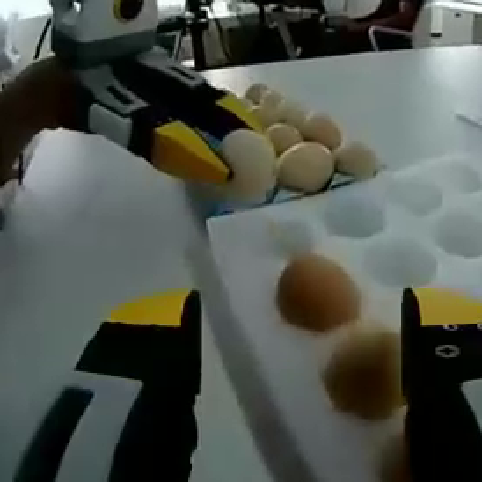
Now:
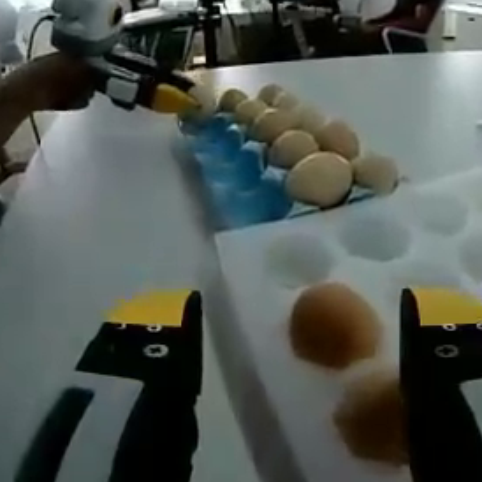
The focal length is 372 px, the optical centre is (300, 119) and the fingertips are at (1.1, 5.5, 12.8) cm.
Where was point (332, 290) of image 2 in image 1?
[314, 262]
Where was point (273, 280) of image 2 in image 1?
[262, 261]
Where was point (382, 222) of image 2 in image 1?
[362, 204]
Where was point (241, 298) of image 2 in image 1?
[233, 281]
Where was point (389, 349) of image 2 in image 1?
[368, 314]
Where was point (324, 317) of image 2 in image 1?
[307, 284]
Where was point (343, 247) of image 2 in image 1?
[326, 227]
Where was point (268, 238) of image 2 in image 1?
[256, 222]
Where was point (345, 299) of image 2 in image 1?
[327, 270]
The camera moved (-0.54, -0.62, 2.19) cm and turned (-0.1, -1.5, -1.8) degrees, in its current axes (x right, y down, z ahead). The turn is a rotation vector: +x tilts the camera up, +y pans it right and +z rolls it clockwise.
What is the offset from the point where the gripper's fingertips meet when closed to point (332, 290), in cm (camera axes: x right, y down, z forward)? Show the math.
In image 1: (314, 262)
Lens distortion: too large to triangulate
Estimated depth: about 15.5 cm
Right of the camera: about 1.4 cm
Down from the camera: about 7.8 cm
Offset = (right, down, depth) - fingertips = (1.4, 7.8, 15.5) - (1.1, 5.5, 12.8) = (0.3, 2.3, 2.7) cm
Between the fingers? no
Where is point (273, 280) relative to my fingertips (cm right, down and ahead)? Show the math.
In image 1: (262, 261)
Lens distortion: too large to triangulate
Estimated depth: about 18.7 cm
Right of the camera: about -1.4 cm
Down from the camera: about 8.7 cm
Offset = (right, down, depth) - fingertips = (-1.4, 8.7, 18.7) - (1.1, 5.5, 12.8) = (-2.5, 3.2, 5.9) cm
Between the fingers? no
